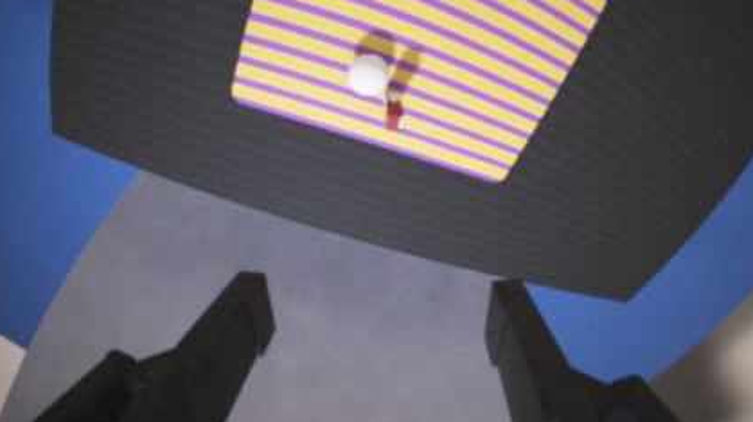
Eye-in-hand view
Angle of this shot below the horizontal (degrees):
51
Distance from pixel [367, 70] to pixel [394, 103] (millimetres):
42
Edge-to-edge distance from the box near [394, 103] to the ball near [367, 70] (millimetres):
9
